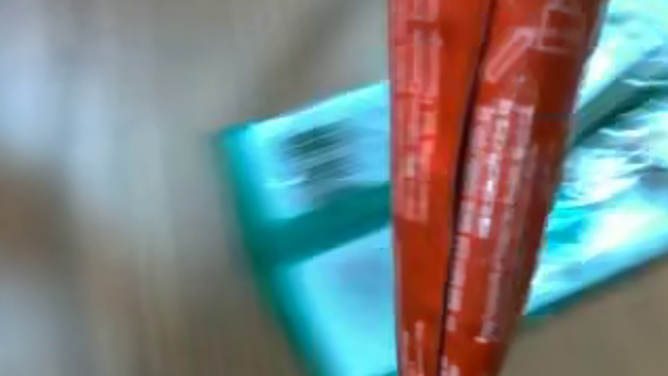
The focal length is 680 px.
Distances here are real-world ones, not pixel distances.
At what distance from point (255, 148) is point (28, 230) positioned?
0.114 metres

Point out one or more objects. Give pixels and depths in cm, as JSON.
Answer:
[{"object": "thin red packet", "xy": [490, 118], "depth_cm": 6.8}]

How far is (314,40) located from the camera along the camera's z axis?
1.207ft

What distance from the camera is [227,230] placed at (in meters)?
0.338

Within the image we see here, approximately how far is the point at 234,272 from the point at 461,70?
0.273 m

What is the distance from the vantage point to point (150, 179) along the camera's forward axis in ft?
1.156

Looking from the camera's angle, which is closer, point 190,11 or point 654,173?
point 654,173

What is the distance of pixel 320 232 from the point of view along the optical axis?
0.330m

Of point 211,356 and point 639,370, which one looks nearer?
point 639,370

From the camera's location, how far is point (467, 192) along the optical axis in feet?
0.227

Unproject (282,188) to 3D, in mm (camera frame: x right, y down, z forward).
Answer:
(-24, 0, 341)

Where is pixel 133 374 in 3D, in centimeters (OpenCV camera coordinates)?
(-8.9, 8.5, 32.0)

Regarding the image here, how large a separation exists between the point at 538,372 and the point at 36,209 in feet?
0.827

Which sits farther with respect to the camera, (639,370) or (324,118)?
(324,118)

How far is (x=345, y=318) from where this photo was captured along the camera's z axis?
313mm

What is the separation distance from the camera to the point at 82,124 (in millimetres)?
368

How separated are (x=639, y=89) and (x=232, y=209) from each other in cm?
21.1

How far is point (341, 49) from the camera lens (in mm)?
364
